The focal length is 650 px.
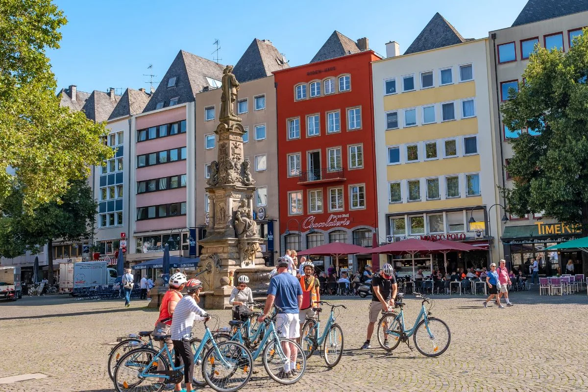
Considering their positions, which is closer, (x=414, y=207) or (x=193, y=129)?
(x=414, y=207)

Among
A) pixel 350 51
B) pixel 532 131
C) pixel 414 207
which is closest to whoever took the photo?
pixel 532 131

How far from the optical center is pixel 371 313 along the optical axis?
1174cm

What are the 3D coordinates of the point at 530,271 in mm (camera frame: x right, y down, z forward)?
(14217, 4543, 39125)

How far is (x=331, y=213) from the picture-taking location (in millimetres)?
46188

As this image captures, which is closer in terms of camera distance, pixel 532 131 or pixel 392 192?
pixel 532 131

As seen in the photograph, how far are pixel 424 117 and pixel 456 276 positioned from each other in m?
15.0

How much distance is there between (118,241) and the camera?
6031 cm

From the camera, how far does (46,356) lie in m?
12.3

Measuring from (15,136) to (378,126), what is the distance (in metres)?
27.0

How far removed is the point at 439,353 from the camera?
1100 centimetres

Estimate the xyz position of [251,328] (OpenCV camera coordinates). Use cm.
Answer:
(-72, 221, 1089)

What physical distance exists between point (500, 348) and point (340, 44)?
138ft

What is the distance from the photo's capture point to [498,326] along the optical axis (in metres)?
15.5

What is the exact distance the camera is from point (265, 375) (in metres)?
9.64

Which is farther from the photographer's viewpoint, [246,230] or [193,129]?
[193,129]

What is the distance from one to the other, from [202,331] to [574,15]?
33671 mm

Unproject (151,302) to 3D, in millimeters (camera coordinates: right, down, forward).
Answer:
(-5482, 4105, 25109)

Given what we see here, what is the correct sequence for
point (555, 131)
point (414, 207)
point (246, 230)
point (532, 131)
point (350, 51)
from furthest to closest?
1. point (350, 51)
2. point (414, 207)
3. point (532, 131)
4. point (555, 131)
5. point (246, 230)

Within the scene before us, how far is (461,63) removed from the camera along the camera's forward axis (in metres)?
42.6

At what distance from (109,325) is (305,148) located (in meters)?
31.0

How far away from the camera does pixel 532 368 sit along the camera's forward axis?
31.4 feet

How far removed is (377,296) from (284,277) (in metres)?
2.86
